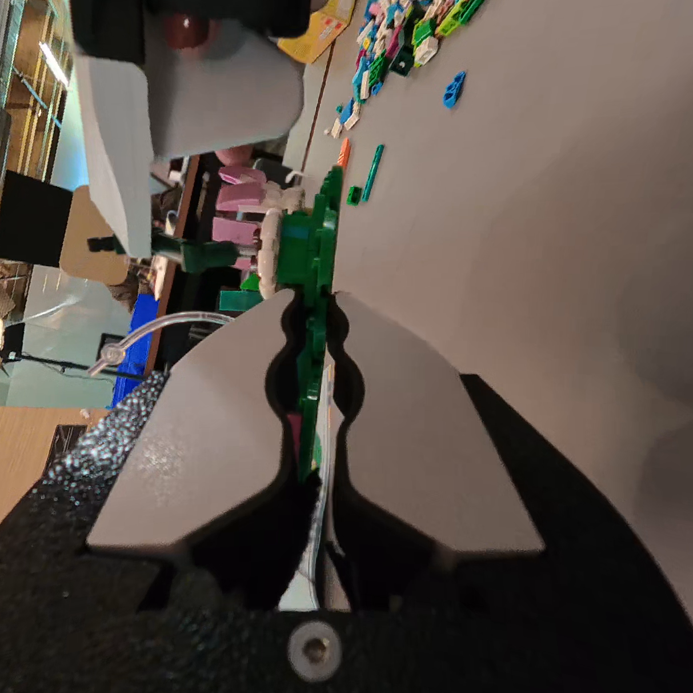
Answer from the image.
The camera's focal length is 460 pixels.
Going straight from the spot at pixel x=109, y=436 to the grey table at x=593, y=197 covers 19.3cm.
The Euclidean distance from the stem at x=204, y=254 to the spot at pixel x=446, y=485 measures 10.4cm.
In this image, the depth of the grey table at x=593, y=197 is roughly 18.9cm.
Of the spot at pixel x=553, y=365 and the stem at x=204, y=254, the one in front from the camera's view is the stem at x=204, y=254.
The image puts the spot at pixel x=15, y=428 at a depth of 58.6cm.
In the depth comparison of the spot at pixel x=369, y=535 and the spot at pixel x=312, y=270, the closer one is the spot at pixel x=369, y=535.
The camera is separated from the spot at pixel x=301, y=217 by 12.9cm.
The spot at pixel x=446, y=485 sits 7.4cm from the camera.
